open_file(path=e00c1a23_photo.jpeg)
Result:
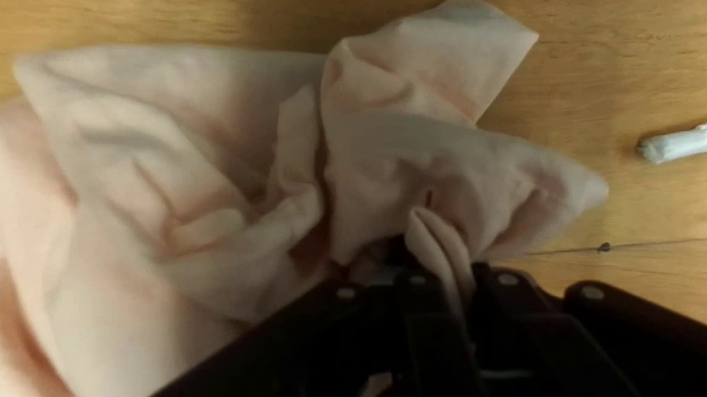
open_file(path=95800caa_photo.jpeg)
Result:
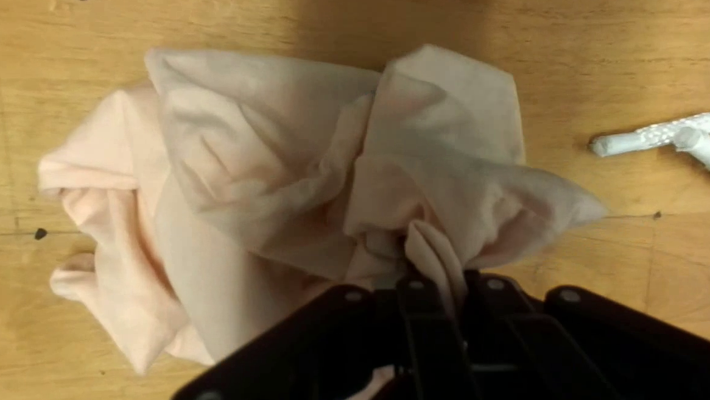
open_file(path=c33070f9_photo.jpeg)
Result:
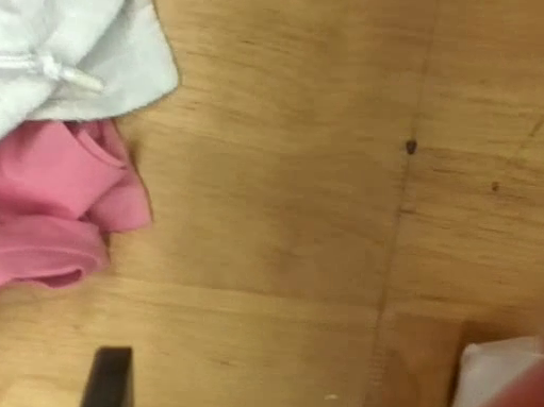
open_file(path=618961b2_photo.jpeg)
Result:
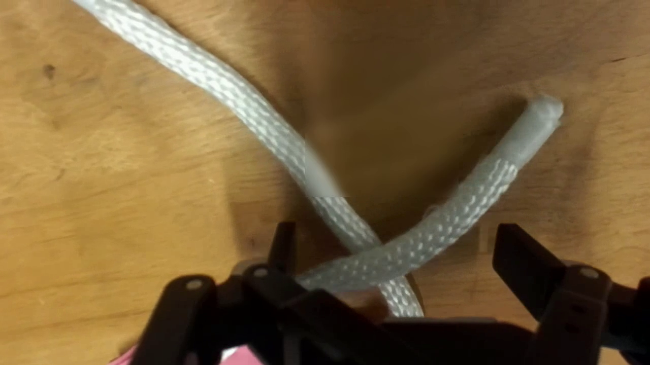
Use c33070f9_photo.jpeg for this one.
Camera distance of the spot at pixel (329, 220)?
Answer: 0.356 m
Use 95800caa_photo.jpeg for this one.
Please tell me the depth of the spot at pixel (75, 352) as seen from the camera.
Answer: 0.240 m
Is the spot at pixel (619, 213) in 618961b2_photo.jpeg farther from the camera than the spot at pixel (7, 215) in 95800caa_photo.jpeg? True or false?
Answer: False
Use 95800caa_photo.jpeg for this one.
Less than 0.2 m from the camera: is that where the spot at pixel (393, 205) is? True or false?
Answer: True
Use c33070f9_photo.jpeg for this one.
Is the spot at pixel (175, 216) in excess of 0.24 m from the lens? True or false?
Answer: True
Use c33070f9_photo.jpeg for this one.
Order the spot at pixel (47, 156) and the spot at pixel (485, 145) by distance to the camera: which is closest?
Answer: The spot at pixel (47, 156)
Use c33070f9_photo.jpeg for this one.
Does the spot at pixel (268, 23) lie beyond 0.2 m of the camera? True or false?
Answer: True
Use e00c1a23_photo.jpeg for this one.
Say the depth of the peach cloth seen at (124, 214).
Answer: 0.153 m
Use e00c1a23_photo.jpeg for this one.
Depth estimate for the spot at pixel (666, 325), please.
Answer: 0.110 m
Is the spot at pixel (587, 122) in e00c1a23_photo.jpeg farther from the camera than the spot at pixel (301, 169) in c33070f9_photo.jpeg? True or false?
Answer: False
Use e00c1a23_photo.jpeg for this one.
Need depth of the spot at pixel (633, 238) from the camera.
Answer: 0.239 m
